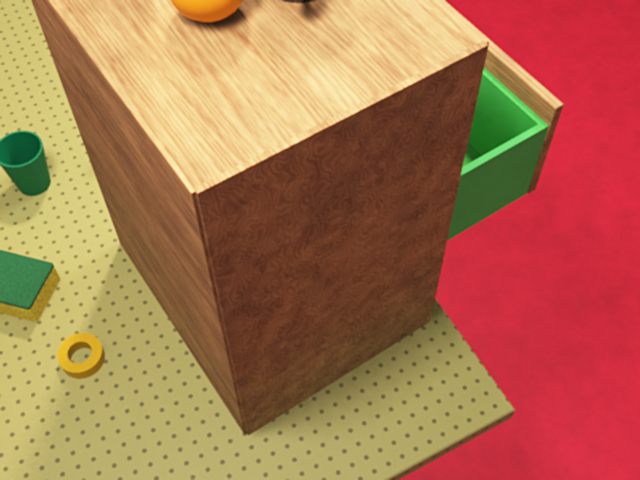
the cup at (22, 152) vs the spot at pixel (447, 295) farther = the spot at pixel (447, 295)
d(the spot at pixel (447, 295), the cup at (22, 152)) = 1.10 m
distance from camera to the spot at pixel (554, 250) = 2.09 m
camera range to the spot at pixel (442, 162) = 0.83 m
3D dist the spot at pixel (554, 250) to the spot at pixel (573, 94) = 0.55 m
